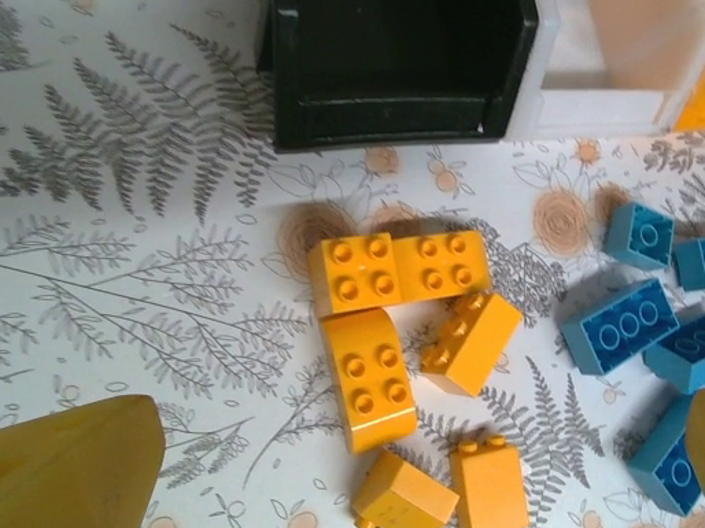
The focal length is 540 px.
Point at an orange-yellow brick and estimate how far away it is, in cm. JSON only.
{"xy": [376, 403], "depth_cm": 24.0}
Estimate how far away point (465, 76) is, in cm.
29.7
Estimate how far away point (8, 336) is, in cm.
21.4
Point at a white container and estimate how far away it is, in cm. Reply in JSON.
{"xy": [623, 62], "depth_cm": 34.6}
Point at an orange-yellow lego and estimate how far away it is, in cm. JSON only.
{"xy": [473, 339], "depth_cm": 25.1}
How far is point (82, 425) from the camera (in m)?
0.078
